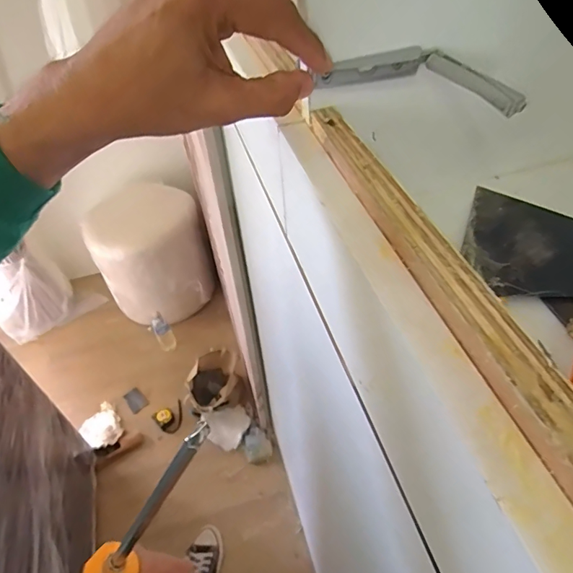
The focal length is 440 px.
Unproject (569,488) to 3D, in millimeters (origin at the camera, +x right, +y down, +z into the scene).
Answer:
(92, 66, 144)

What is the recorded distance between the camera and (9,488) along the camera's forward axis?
92.6cm

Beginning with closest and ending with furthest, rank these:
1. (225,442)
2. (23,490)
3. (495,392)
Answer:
(495,392) → (23,490) → (225,442)

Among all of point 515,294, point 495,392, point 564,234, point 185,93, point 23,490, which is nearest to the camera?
point 495,392

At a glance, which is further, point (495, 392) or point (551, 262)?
point (551, 262)

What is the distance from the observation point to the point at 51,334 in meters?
1.907

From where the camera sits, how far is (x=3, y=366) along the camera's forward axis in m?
1.020

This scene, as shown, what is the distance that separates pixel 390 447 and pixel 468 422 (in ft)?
0.311

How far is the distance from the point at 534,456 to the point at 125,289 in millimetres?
1790

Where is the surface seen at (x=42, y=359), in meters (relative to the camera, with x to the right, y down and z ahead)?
(-1.015, 0.305, 1.828)

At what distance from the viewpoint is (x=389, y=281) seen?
0.213 metres

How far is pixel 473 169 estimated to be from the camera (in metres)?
0.402

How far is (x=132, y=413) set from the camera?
159.5 centimetres

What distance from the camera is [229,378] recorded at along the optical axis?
60.44 inches

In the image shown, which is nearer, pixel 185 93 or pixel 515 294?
pixel 185 93

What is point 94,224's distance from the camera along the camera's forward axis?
5.802ft

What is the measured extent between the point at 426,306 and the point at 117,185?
5.618 ft

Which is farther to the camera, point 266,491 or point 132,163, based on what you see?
point 132,163

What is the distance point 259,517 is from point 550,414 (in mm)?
1398

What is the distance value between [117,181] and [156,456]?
3.344ft

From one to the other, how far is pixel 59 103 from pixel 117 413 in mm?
1523

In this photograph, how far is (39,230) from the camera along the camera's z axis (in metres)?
1.713

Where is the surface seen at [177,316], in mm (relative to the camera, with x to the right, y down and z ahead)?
(-451, 124, 1824)
